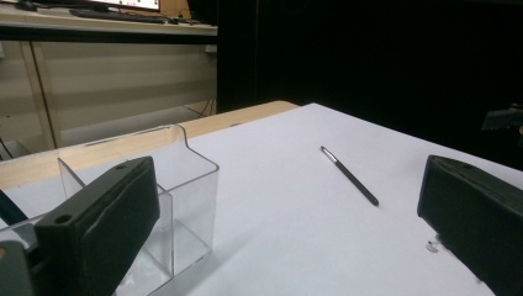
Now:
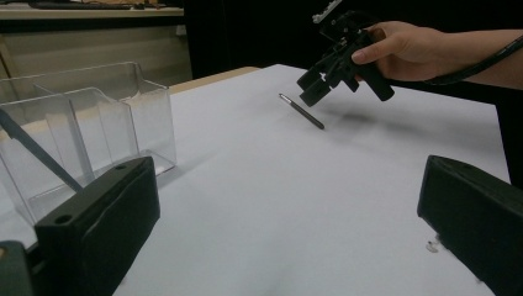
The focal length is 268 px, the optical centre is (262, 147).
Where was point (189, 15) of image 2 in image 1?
[222, 36]
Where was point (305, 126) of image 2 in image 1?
[356, 199]
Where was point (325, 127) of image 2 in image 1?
[379, 203]
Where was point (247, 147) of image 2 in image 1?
[292, 227]
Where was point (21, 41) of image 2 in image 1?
[56, 46]
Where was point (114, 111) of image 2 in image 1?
hidden
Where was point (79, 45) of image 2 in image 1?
[110, 53]
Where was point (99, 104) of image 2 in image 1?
hidden
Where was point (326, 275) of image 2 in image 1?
out of view
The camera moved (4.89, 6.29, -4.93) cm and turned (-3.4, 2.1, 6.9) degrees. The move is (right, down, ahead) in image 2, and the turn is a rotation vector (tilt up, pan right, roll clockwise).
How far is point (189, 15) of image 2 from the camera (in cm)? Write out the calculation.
Match in image 1: (222, 36)
Lens distortion: small
Without the rotation = (222, 36) rotated by (3.4, -2.1, -6.9) degrees = (196, 23)
Disparity in y = 23 - 15 = 8 px, too small to triangulate
Depth ≈ 135.2 cm
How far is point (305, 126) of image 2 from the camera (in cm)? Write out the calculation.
Match in image 1: (356, 199)
Lens distortion: small
Without the rotation = (356, 199) rotated by (3.4, -2.1, -6.9) degrees = (349, 171)
Disparity in y = 171 - 126 = 45 px
Pixels from centre = 171 - 147 = 24 px
Depth = (focal length · move down - pixels from centre · move ahead) / disparity = (268 · 6.29 - 24 · (-4.93)) / 45 = (1685.72 - (-118.32)) / 45 = 1804.04 / 45 = 40.1 cm
